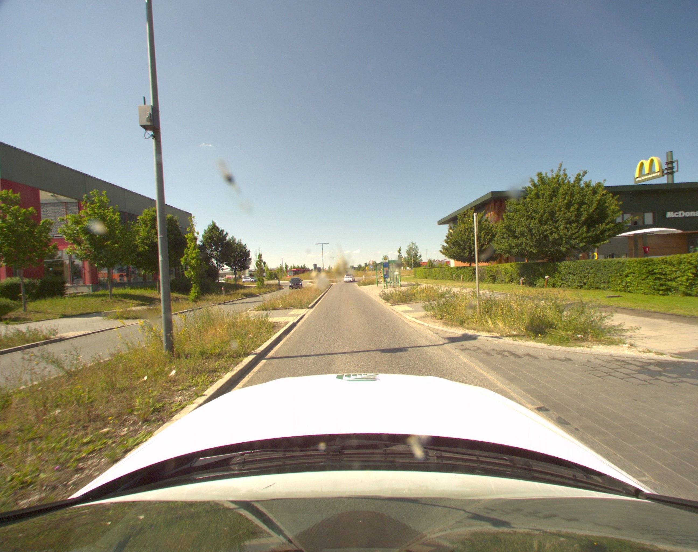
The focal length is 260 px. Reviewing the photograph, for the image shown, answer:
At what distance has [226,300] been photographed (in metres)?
20.8

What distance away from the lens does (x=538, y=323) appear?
5.86 m

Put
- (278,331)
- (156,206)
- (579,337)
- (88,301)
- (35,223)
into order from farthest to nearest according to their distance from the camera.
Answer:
(88,301)
(35,223)
(278,331)
(579,337)
(156,206)

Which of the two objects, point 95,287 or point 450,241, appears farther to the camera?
point 95,287

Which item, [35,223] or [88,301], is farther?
[88,301]

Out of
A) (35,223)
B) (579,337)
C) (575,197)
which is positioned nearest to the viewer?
(579,337)

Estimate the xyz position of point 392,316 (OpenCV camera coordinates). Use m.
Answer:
(1.42, 1.51, 9.60)

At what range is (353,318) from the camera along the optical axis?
952 centimetres

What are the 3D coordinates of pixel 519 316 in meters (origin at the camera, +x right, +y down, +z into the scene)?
(4.09, 1.01, 6.44)

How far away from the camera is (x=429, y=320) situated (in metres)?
8.07

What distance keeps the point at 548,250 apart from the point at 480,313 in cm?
987

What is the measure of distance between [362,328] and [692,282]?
437 inches

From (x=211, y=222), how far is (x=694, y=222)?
2362 inches

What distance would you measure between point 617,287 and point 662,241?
3158 centimetres

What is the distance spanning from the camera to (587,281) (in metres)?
12.3

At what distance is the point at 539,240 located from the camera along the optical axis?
44.3 ft

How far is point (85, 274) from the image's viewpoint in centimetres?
2536

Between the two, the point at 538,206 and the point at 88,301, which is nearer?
the point at 538,206

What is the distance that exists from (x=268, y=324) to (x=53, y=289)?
24317 mm

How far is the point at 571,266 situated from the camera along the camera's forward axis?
1291cm

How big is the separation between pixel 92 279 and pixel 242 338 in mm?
30715

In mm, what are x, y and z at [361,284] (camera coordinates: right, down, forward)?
(1016, 1265, 34274)

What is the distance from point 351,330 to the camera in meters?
7.24
